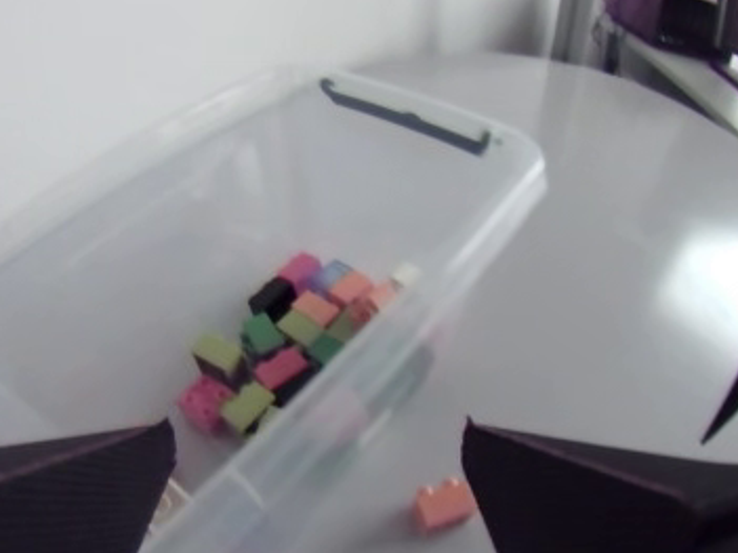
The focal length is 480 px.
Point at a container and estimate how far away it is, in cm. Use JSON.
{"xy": [329, 167], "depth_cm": 31.8}
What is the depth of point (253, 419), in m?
0.287
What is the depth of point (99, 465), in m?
0.072
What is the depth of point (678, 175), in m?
0.499
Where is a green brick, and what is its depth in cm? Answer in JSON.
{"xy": [297, 324], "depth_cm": 32.9}
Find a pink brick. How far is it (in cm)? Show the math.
Pixel: (287, 364)
Edges: (259, 382), (301, 354)
Apparent size = √((301 − 259)² + (382 − 354)²) = 50 px
Actual size ≈ 3.3 cm
Distance = focal length × actual size / apparent size = 480 × 3.3 / 50 = 31.7 cm
